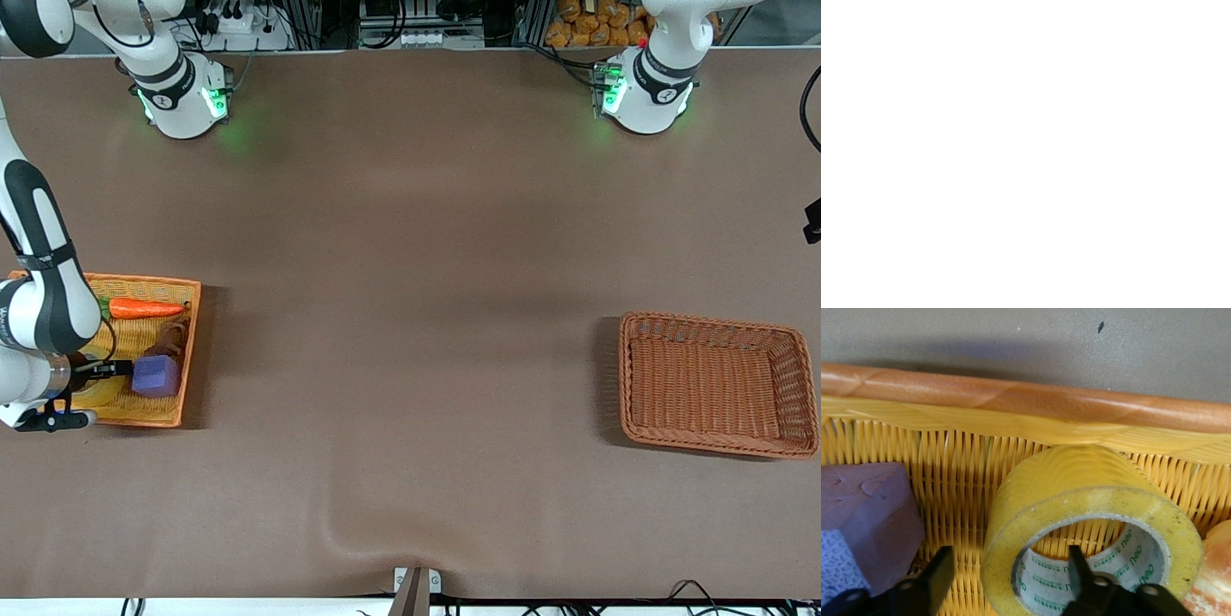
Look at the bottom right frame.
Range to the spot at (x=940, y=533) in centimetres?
18.0 cm or so.
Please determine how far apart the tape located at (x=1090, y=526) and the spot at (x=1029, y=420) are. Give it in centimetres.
approx 11.2 cm
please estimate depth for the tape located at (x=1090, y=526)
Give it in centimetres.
Estimated at 17.7 cm.
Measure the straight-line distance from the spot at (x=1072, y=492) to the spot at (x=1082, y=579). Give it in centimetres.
It comes to 4.6 cm.
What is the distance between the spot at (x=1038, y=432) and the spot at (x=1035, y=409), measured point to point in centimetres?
The distance is about 3.5 cm.
